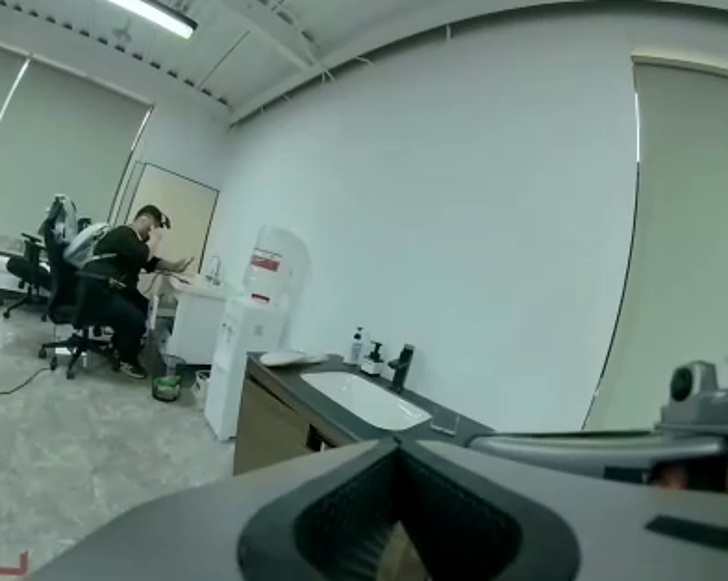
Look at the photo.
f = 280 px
Distance of the surface at 262,219 relative to the surface at 162,476? In cm, please. Reply in plain English. I get 190.7 cm.
I need to know which is nearer the camera, the surface at 167,135 or the surface at 512,58. Reply in plain English. The surface at 512,58 is closest.
Note to self: check how much farther the surface at 225,234 is from the camera than the surface at 619,226. In cm, please. Reply in plain English. The gap is 209.9 cm.
What's the distance between the surface at 619,226 and the surface at 510,445? In cm, please. Reply in plain English. Close to 99.2 cm.
